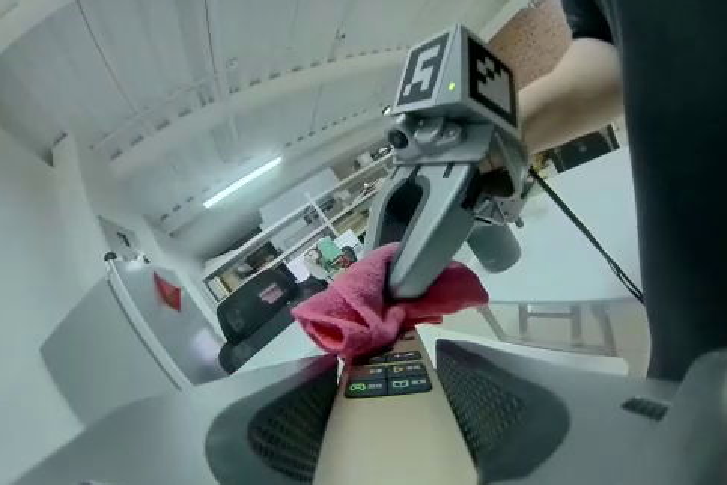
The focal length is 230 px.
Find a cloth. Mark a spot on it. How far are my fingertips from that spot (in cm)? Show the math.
Where the fingertips would meet: pixel (400, 339), depth ~ 11.0 cm
Cloth: pixel (349, 320), depth ~ 11.8 cm
Ahead = object depth - fingertip depth = 11.8 - 11.0 = 0.8 cm
Right of the fingertips ~ -2.7 cm
Down from the fingertips ~ -0.7 cm
Total distance = sqrt(ahead**2 + right**2 + down**2) = sqrt(0.8**2 + (-2.7)**2 + (-0.7)**2) = 2.9 cm
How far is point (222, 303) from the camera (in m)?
0.77
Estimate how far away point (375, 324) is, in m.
0.12
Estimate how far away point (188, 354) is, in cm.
57.2
